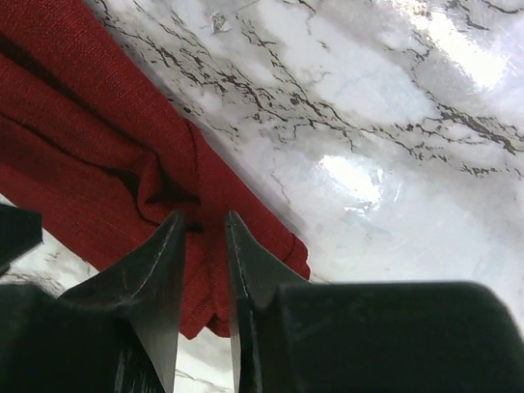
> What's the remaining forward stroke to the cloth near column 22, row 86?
about 0.038 m
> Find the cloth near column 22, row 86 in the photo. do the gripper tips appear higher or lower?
lower
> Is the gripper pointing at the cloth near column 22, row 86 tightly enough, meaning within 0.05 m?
no
